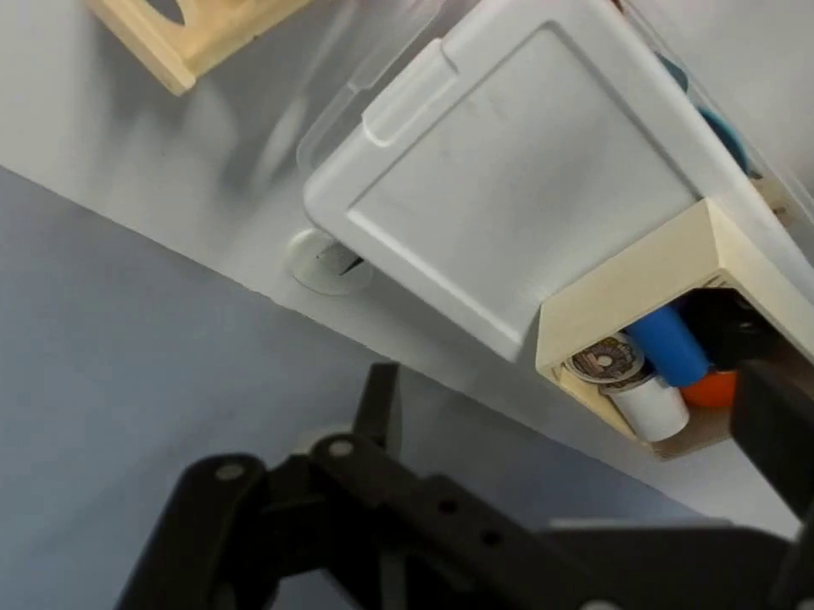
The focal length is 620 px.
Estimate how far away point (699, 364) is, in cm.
36.3
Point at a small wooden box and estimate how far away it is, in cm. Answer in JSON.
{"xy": [698, 252], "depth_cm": 32.9}
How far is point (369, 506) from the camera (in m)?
0.096
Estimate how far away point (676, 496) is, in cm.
80.2
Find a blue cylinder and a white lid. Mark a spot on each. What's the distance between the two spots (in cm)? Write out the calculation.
Blue cylinder: at (660, 333), depth ≈ 35.4 cm
White lid: at (532, 146), depth ≈ 34.3 cm
Difference in the image plane ≈ 12.7 cm
Depth difference = 35.4 - 34.3 = 1.1 cm
Total distance = √(difference in the image plane² + depth difference²) = √(12.7² + 1.1²) = 12.7 cm
